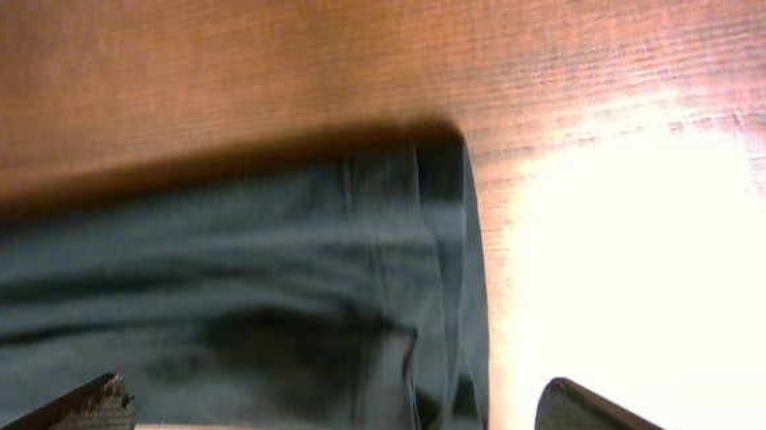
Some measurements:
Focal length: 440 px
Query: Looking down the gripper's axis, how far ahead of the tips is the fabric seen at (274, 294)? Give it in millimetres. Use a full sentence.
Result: The axial distance from the jaws to the fabric seen at (274, 294) is 96 millimetres.
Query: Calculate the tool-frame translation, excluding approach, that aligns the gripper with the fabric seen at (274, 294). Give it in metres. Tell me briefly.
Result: Move 0.027 metres to the left and 0.033 metres down.
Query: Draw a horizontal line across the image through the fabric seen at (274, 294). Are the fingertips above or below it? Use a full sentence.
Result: In the image, the fingertips are below the fabric seen at (274, 294).
